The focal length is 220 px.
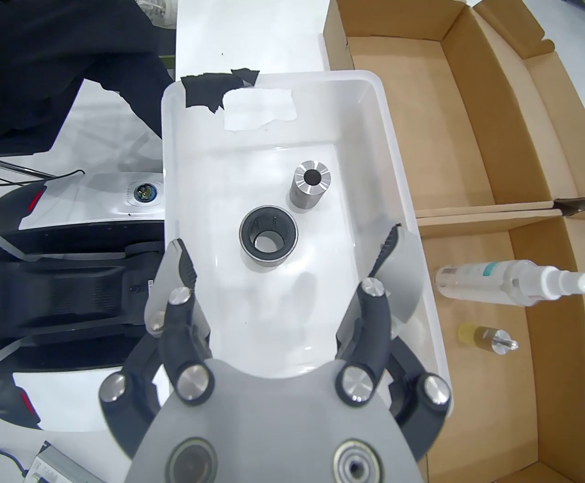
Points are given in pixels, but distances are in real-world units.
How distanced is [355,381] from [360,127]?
23.6 centimetres

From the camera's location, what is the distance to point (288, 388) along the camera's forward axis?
5.6cm

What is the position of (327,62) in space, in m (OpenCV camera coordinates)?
(0.063, -0.251, 0.316)

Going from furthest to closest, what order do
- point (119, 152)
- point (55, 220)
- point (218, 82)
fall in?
point (119, 152), point (55, 220), point (218, 82)

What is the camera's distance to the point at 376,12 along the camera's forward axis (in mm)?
292

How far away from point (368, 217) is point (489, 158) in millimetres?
218

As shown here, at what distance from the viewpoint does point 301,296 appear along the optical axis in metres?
0.25

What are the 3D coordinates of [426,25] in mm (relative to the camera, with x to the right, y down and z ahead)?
(220, -319, 309)

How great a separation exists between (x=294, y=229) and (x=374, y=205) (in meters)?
0.09

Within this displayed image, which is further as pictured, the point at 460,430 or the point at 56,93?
the point at 56,93

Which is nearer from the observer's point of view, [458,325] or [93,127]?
[458,325]

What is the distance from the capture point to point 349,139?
0.857ft

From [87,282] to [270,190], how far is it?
21.08 inches

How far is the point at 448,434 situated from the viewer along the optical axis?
22.0 cm

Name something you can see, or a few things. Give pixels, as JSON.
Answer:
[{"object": "black ring", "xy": [269, 235]}]

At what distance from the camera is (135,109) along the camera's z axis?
54.2cm

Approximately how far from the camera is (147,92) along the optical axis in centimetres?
47.2

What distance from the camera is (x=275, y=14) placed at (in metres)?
0.33
